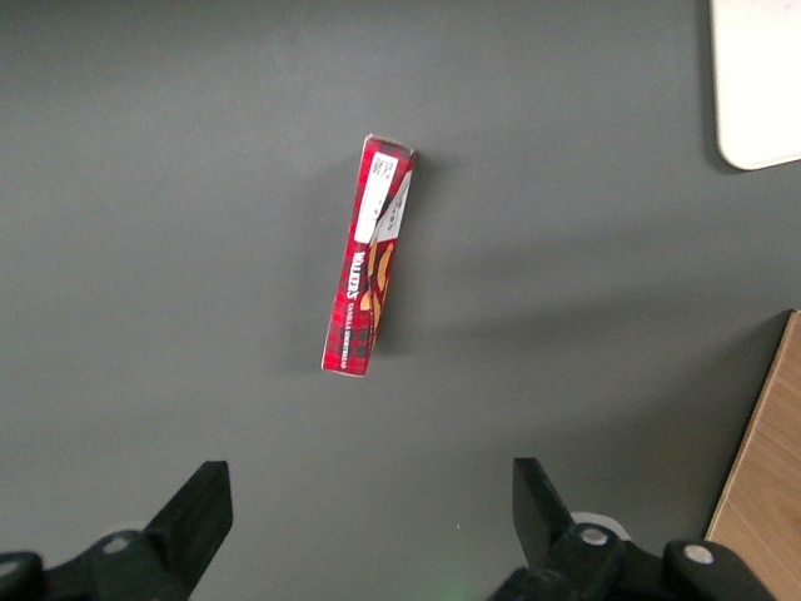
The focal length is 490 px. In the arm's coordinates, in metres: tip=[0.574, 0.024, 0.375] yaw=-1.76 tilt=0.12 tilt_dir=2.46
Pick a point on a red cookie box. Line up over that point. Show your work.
Red cookie box: pixel (372, 257)
Spot straight below the gripper: (409, 264)
Error right in the picture ≈ -0.031 m
Error up in the picture ≈ 0.019 m
Picture right, in the arm's axes = (cos(yaw), sin(yaw)) = (cos(-1.76), sin(-1.76)) = (-0.188, -0.982)
Picture up, in the arm's axes = (-sin(yaw), cos(yaw)) = (0.982, -0.188)
Move = error right · picture right + error up · picture up = -0.031 · (-0.188, -0.982) + 0.019 · (0.982, -0.188) = (0.024, 0.027) m
Goal = tip + move = (0.574, 0.024) + (0.024, 0.027) = (0.598, 0.051) m
Length of the move = √(0.024² + 0.027²) = 0.036 m
Lined up already (within 0.02 m)? 0.036 ≥ 0.02, so no
